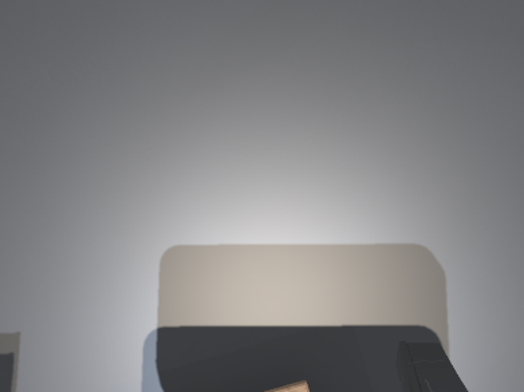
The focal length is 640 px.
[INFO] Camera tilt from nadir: 13 degrees
